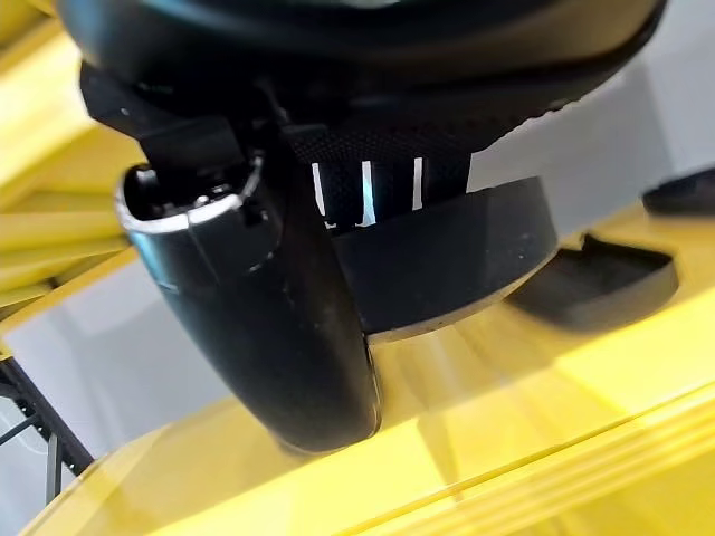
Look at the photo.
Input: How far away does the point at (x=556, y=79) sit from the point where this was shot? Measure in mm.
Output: roughly 61 mm
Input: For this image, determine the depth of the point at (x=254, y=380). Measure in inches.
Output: roughly 2.7 in
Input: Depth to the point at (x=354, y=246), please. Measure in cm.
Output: roughly 9.0 cm
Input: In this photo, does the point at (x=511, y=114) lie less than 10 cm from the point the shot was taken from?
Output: yes
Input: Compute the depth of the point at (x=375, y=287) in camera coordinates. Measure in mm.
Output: roughly 90 mm
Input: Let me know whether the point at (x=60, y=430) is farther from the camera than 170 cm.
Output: no
